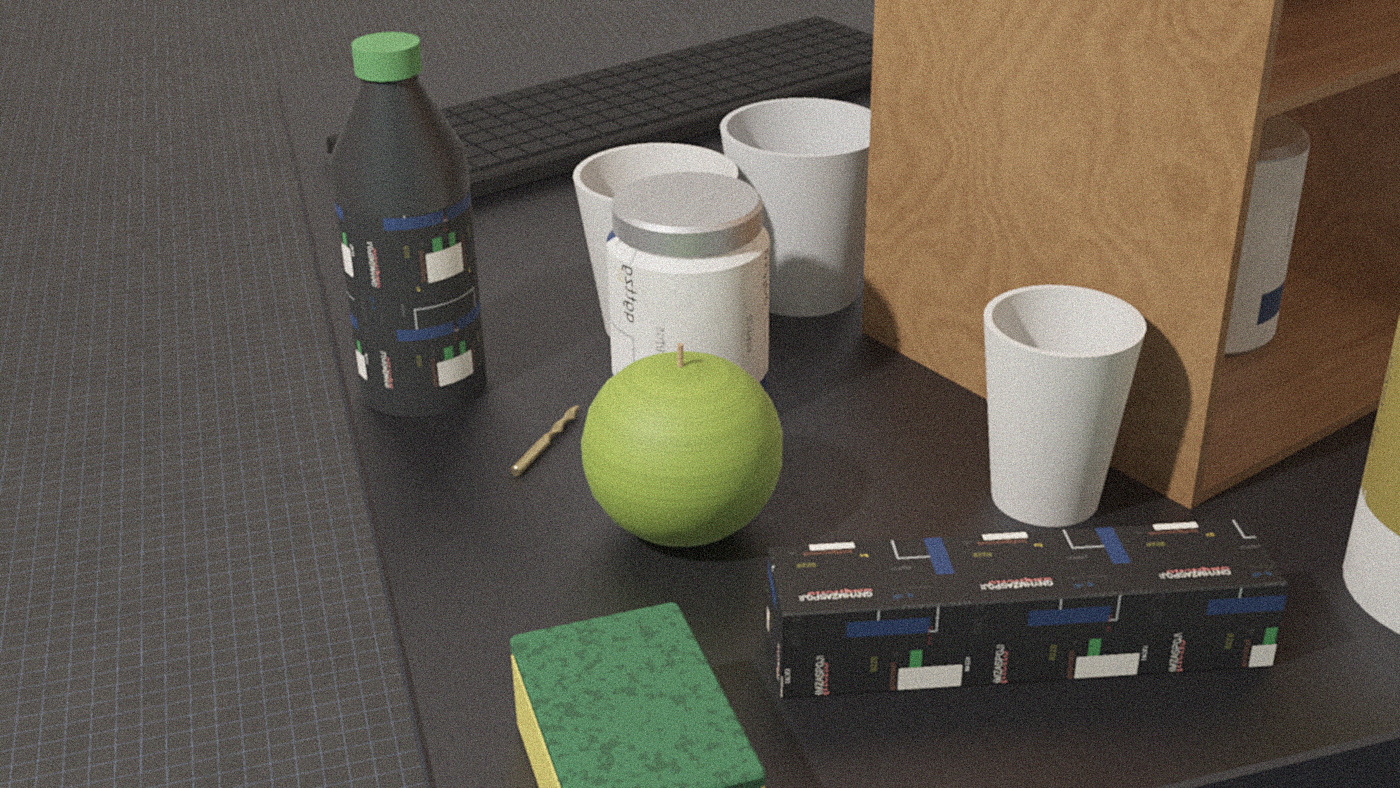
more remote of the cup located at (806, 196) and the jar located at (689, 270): The cup.
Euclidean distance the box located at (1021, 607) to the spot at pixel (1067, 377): 4 in.
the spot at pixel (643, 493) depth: 25 in.
